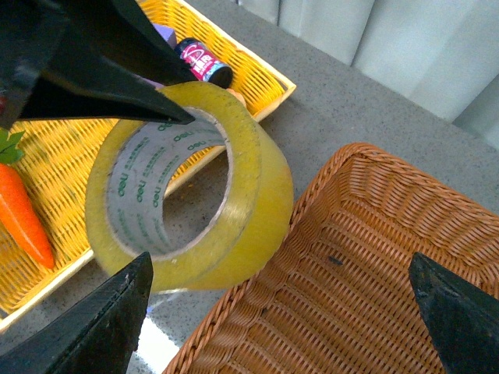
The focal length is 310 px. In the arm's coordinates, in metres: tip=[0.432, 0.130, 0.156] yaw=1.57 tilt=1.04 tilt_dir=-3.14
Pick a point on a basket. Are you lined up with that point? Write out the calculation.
Basket: at (330, 307)
Spot straight below the gripper: (257, 330)
Gap right in the image ≈ 0.073 m
Gap up in the image ≈ 0.022 m
Image right, in the arm's axes = (cos(yaw), sin(yaw)) = (cos(1.57), sin(1.57)) = (0.001, 1.000)
Image up, in the arm's axes = (-sin(yaw), cos(yaw)) = (-1.000, 0.001)
Move = gap right × image right + gap up × image up = 0.073 × (0.001, 1.000) + 0.022 × (-1.000, 0.001) = (-0.022, 0.073) m
Goal = tip + move = (0.432, 0.130) + (-0.022, 0.073) = (0.410, 0.203) m
Length of the move = √((-0.022)² + 0.073²) = 0.076 m
Lined up (within 0.02 m)? 0.076 ≥ 0.02, so no
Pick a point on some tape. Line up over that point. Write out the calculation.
Tape: at (141, 155)
Spot straight below the gripper: (257, 330)
Gap right in the image ≈ -0.075 m
Gap up in the image ≈ 0.080 m
Image right, in the arm's axes = (cos(yaw), sin(yaw)) = (cos(1.57), sin(1.57)) = (0.001, 1.000)
Image up, in the arm's axes = (-sin(yaw), cos(yaw)) = (-1.000, 0.001)
Move = gap right × image right + gap up × image up = -0.075 × (0.001, 1.000) + 0.080 × (-1.000, 0.001) = (-0.080, -0.075) m
Goal = tip + move = (0.432, 0.130) + (-0.080, -0.075) = (0.352, 0.055) m
Length of the move = √((-0.080)² + (-0.075)²) = 0.110 m
Lined up before moving (within 0.02 m)? 0.110 ≥ 0.02, so no
